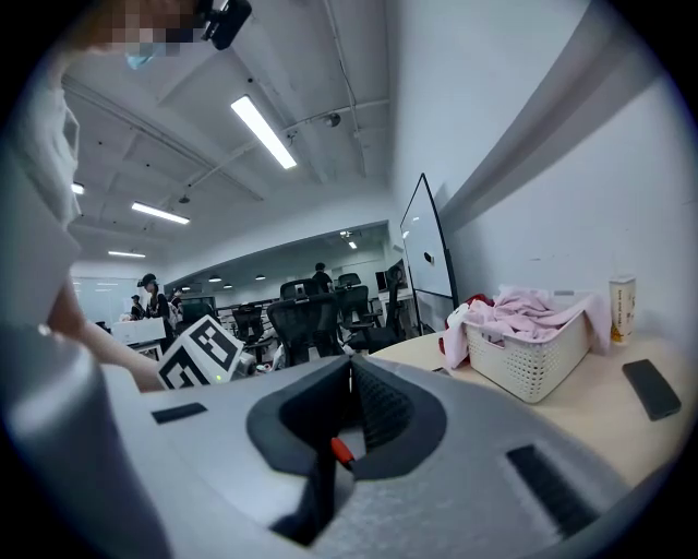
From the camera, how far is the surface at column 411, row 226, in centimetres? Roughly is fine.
approximately 160 cm
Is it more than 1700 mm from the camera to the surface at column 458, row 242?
nope
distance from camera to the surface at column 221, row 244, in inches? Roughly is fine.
approximately 138 in
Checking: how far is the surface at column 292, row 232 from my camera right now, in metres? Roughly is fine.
approximately 3.20 m
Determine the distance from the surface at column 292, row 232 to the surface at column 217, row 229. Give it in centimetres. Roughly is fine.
approximately 233 cm
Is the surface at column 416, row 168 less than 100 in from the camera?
yep
